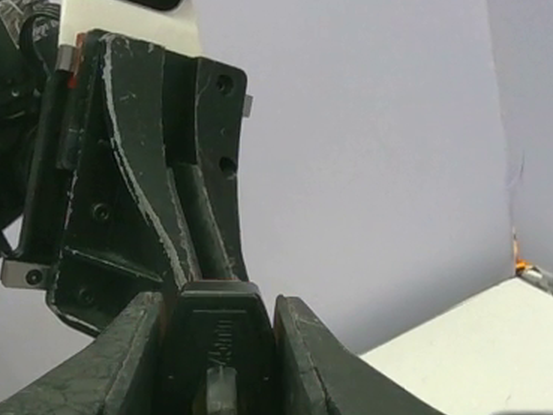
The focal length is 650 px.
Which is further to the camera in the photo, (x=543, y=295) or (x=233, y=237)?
(x=543, y=295)

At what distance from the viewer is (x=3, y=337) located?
752 millimetres

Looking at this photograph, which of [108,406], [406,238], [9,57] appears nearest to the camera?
[108,406]

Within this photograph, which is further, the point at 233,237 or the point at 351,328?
the point at 351,328

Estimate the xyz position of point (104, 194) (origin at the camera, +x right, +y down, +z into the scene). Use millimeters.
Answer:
(-58, -4, 214)

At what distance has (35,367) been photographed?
2.558 feet

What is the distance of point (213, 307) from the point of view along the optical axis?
4.64 inches

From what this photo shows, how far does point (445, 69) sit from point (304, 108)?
0.217m

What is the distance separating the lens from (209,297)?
11.8 centimetres

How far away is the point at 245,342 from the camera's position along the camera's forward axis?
11.6cm

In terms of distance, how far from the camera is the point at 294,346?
0.112 m

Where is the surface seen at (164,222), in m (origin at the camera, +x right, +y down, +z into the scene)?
(-0.034, 0.005, 0.193)

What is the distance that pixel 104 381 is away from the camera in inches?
3.65

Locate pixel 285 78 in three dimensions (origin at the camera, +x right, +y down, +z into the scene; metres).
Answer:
(0.010, -0.158, 0.813)

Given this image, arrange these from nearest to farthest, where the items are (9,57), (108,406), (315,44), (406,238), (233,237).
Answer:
(108,406) < (233,237) < (9,57) < (315,44) < (406,238)

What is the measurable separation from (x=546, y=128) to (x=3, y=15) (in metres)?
0.792

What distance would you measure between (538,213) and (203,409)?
96.1 cm

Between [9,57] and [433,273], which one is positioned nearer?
[9,57]

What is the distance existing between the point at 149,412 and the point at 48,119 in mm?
136

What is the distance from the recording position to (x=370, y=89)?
0.869 meters

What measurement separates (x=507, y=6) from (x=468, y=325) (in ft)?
1.434

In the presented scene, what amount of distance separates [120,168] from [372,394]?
0.131 meters

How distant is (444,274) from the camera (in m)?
1.020
